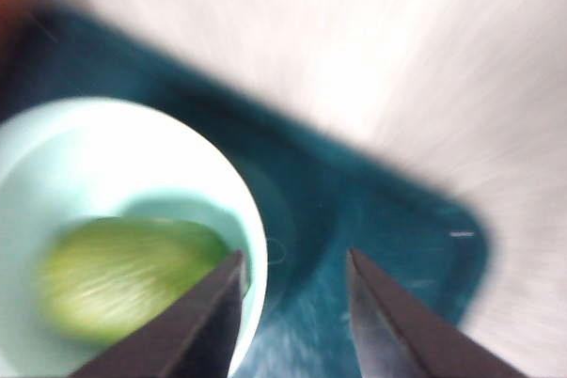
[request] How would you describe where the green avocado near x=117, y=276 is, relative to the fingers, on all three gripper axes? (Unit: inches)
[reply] Left: 2.7 inches / down: 1.0 inches / forward: 1.2 inches.
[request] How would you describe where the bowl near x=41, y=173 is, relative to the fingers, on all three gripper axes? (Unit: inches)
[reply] Left: 4.4 inches / up: 0.0 inches / forward: 2.7 inches.
